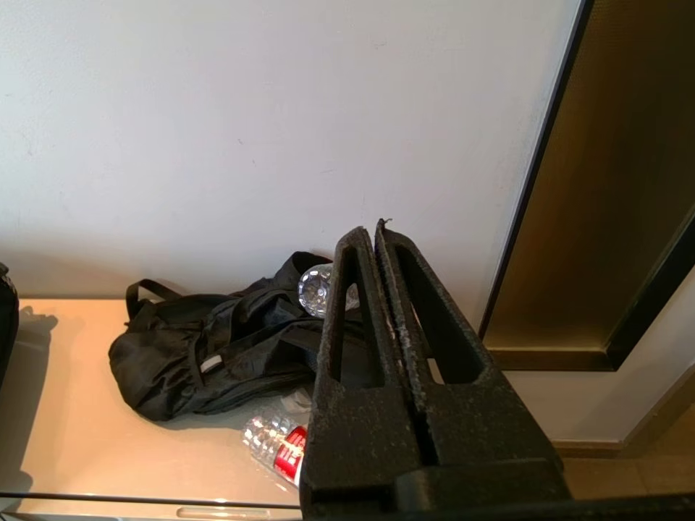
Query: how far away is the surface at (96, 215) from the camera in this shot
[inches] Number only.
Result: 27.7
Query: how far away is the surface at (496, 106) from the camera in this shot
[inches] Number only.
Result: 22.4
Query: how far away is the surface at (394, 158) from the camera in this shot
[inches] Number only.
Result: 24.6
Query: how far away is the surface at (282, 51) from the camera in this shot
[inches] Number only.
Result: 20.5
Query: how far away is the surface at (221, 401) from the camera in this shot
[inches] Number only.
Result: 24.0
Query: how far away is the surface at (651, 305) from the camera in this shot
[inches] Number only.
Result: 33.8
